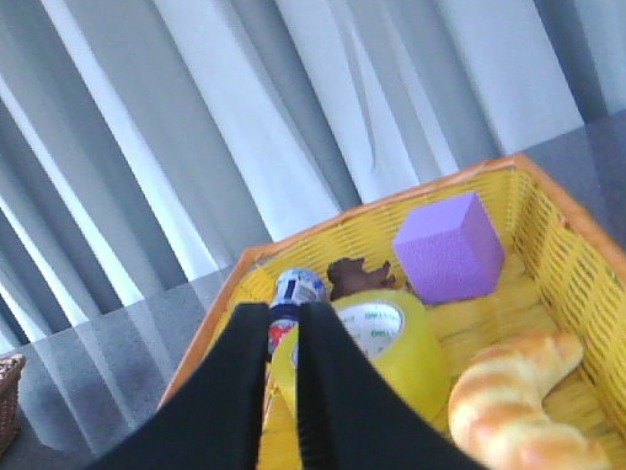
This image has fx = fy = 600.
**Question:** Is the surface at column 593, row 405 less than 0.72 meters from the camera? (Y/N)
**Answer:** Y

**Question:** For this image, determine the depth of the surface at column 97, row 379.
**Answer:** 0.677 meters

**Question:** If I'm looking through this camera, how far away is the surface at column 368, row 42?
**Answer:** 0.717 meters

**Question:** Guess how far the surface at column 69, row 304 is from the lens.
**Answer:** 0.899 meters

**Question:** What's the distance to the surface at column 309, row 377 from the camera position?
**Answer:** 0.095 meters

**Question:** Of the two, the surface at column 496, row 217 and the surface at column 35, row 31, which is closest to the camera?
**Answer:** the surface at column 496, row 217

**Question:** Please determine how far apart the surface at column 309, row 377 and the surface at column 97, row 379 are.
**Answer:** 0.645 meters

